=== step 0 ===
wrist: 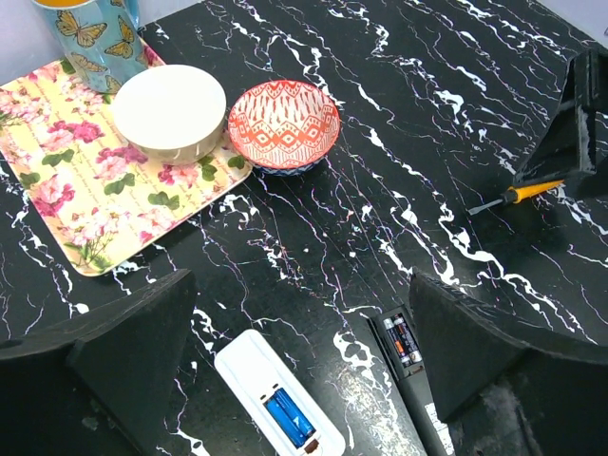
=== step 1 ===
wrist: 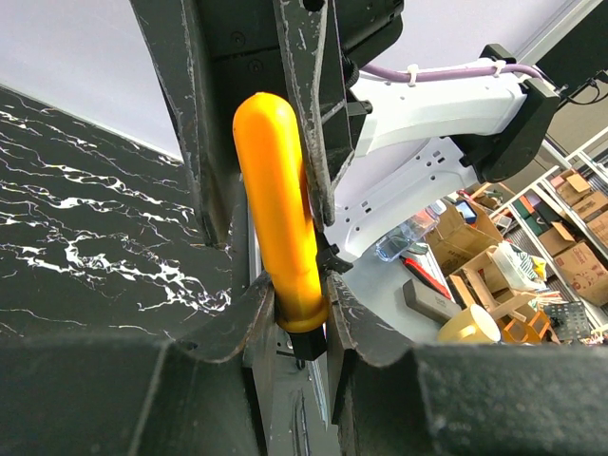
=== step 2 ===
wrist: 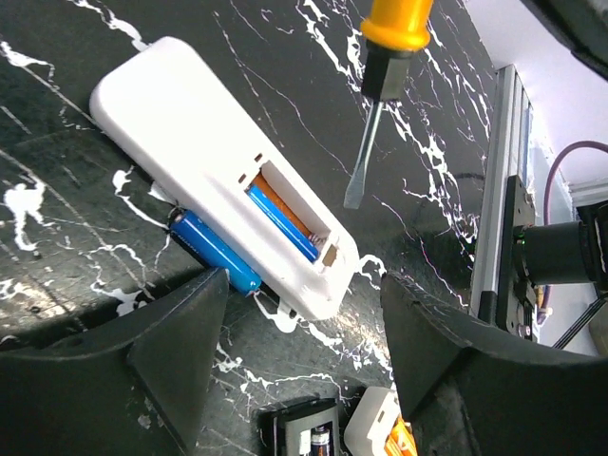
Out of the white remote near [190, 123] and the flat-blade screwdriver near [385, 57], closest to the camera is the flat-blade screwdriver.
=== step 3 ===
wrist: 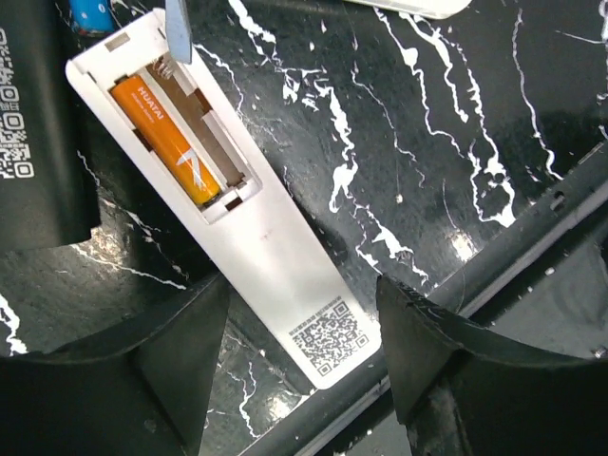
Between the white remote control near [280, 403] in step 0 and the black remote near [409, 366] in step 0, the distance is 12.0cm.
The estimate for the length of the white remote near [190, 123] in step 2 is 12.9cm.
